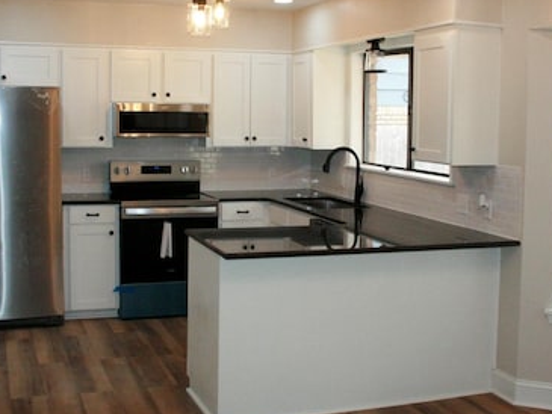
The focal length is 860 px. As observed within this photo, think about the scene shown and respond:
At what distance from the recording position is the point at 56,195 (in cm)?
616

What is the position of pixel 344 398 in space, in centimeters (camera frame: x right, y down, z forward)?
(36, 101, 453)

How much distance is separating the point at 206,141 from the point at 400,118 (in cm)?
169

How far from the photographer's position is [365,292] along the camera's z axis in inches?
178

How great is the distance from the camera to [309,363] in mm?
4441

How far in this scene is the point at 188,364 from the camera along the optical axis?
190 inches

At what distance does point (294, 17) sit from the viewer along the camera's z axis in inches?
277

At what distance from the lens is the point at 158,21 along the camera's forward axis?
6.70m

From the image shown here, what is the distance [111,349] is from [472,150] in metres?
2.65

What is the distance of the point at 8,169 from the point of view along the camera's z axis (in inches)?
236

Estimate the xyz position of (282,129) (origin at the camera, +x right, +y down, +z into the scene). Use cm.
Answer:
(5, -64, 709)

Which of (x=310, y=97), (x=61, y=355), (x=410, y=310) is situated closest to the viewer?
(x=410, y=310)

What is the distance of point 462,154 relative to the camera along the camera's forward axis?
4788 millimetres

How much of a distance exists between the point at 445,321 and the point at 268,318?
105cm

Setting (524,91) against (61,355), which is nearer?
(524,91)

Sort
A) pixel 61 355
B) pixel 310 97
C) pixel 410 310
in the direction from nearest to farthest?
1. pixel 410 310
2. pixel 61 355
3. pixel 310 97

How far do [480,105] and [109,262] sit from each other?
307cm

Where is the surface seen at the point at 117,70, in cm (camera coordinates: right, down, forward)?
(-123, -106, 660)

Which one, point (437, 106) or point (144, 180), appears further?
point (144, 180)

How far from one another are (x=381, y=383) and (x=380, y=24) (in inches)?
90.5

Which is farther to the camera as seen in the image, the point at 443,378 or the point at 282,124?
the point at 282,124

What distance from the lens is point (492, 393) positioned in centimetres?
486

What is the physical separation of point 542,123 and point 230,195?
294 centimetres
